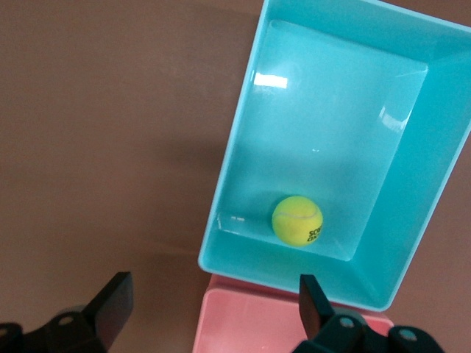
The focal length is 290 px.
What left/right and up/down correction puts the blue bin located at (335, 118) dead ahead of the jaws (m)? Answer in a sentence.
That's 0.148 metres right and 0.115 metres up.
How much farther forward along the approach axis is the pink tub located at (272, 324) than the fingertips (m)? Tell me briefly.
Approximately 0.275 metres.
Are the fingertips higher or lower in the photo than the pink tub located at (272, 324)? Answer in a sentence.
In the photo, the fingertips appear higher than the pink tub located at (272, 324).
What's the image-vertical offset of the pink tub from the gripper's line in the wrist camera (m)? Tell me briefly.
A correction of 0.214 metres down.
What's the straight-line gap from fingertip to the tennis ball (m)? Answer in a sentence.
That's about 0.215 metres.
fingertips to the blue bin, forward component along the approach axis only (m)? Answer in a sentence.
That'd be 0.240 metres.
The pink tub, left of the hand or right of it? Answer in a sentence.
That's right.
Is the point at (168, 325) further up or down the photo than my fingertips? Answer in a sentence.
The point at (168, 325) is further down in the photo.
